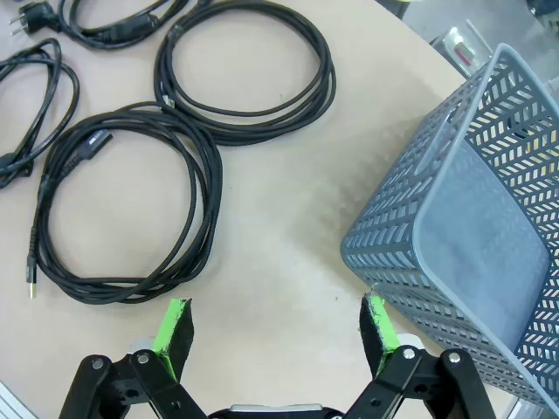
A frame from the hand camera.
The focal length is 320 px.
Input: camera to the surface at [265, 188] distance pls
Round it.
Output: approximately 26 cm
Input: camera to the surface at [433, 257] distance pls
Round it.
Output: approximately 28 cm
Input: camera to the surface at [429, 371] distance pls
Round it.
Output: approximately 9 cm
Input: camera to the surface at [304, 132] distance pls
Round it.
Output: approximately 28 cm
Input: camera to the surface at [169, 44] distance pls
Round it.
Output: approximately 25 cm
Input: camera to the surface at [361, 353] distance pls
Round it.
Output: approximately 26 cm
